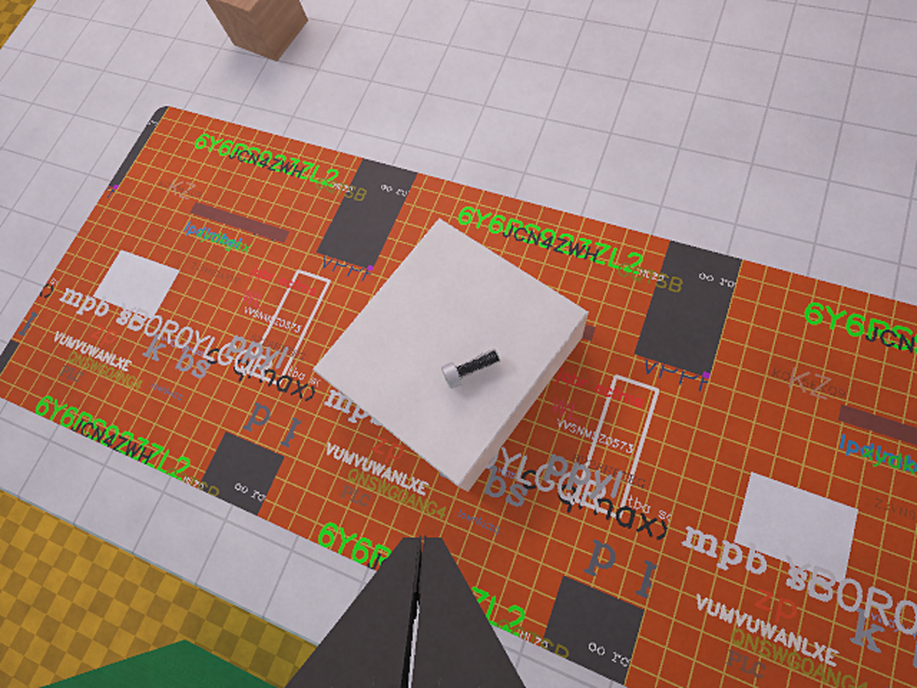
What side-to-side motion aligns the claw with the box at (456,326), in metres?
Right by 0.010 metres
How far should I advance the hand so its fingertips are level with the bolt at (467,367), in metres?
0.108 metres
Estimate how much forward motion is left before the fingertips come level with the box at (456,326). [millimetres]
131 millimetres
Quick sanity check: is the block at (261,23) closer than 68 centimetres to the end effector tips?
Yes
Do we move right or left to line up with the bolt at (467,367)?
Right
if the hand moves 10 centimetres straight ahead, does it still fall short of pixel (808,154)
Yes
